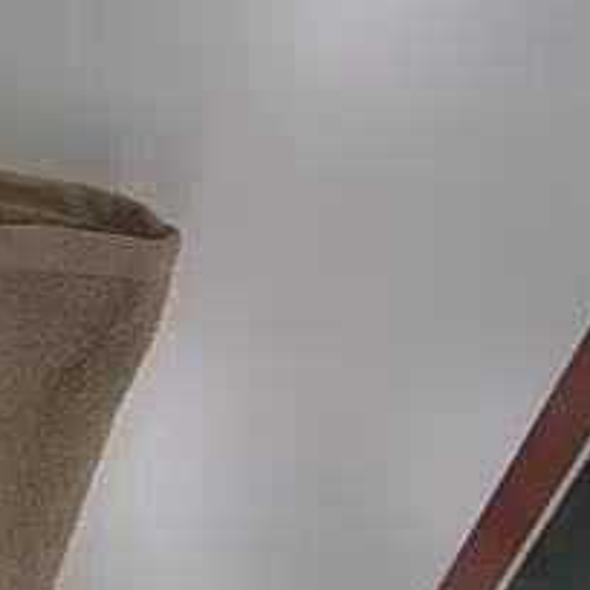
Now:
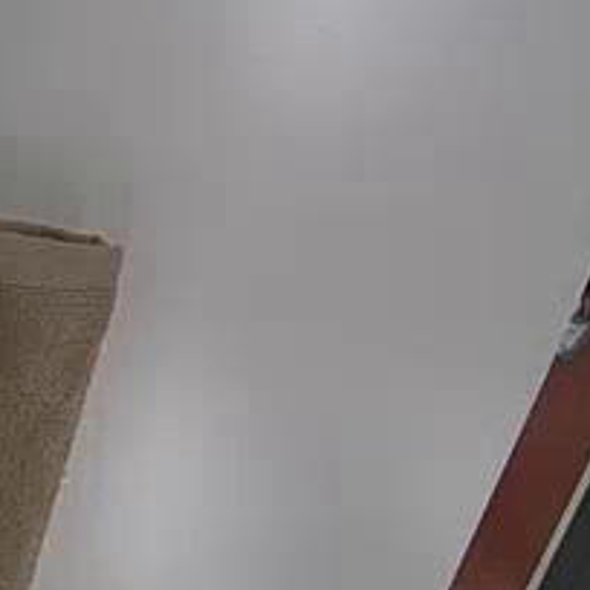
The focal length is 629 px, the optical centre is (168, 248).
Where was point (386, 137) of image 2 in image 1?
[426, 151]
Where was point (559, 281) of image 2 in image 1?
[583, 294]
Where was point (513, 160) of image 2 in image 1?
[550, 175]
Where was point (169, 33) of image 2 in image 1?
[218, 46]
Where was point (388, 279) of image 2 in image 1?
[416, 290]
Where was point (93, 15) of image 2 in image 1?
[144, 28]
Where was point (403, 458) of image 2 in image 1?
[414, 460]
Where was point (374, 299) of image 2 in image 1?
[400, 310]
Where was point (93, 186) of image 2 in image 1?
[134, 198]
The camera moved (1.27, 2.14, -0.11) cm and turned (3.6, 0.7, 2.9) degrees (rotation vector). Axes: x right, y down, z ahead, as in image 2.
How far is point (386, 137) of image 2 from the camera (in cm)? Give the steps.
Same point in image 1: (426, 151)
Lens distortion: small
Corrected for the turn = (426, 151) rotated by (-3.6, -0.7, -2.9) degrees = (411, 179)
Shift in y = 179 - 137 = 42 px
Pixels from centre = 179 - 248 = -69 px
Depth = (focal length * move down - pixels from centre * move ahead) / shift = (629 * 2.14 - (-69) * (-0.11)) / 42 = (1346.06 - 7.59) / 42 = 1338.47 / 42 = 31.9 cm
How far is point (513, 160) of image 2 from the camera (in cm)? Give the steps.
Same point in image 1: (550, 175)
Lens distortion: small
Corrected for the turn = (550, 175) rotated by (-3.6, -0.7, -2.9) degrees = (534, 196)
Shift in y = 196 - 160 = 36 px
Pixels from centre = 196 - 248 = -52 px
Depth = (focal length * move down - pixels from centre * move ahead) / shift = (629 * 2.14 - (-52) * (-0.11)) / 36 = (1346.06 - 5.72) / 36 = 1340.34 / 36 = 37.2 cm
